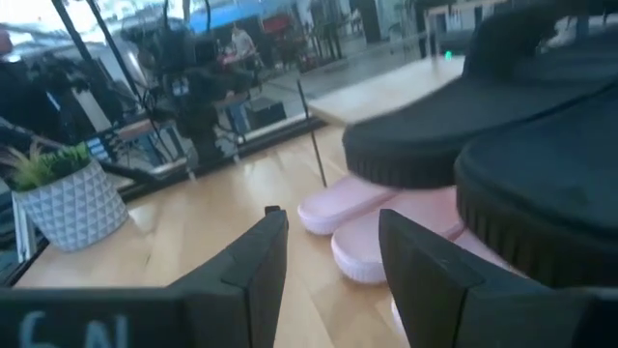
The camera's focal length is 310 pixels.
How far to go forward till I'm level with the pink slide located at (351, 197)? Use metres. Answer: 0.277 m from the fingertips.
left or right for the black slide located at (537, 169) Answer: Easy: right.
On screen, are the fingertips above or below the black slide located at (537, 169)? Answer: The fingertips appear below the black slide located at (537, 169) in the image.
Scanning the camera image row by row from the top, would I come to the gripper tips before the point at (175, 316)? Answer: Yes.
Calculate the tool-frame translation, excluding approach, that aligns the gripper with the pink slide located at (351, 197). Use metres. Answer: Go 0.044 m right and 0.118 m down.
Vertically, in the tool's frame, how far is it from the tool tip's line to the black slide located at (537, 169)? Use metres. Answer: Should be 0.020 m up.
